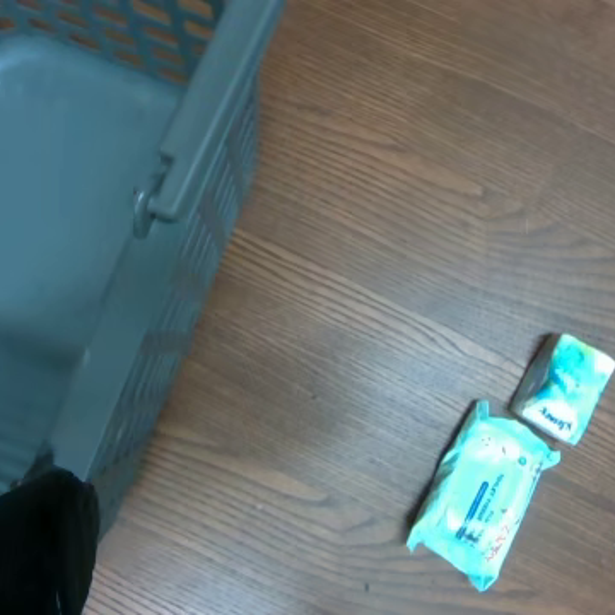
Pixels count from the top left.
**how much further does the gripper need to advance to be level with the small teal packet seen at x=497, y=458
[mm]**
263 millimeters from the fingertips.

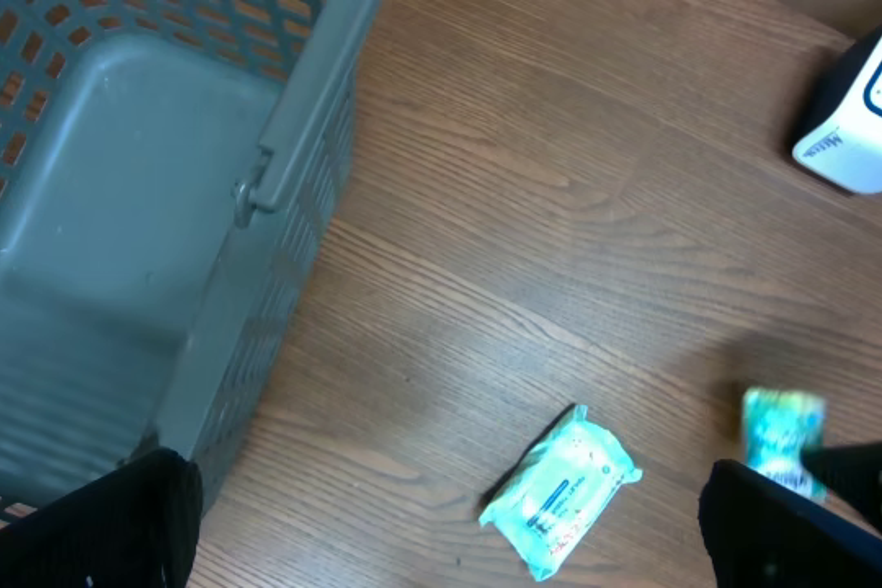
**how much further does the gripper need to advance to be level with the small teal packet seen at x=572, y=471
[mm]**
249 millimeters from the fingertips.

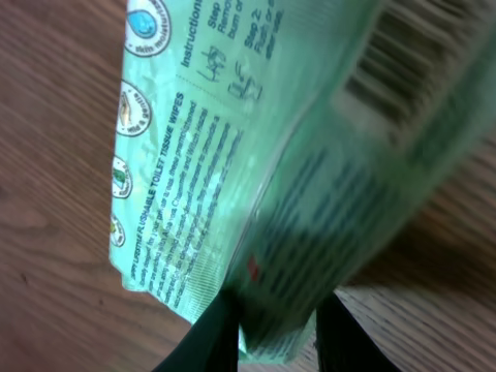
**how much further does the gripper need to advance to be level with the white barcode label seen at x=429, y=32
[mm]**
6 millimeters from the fingertips.

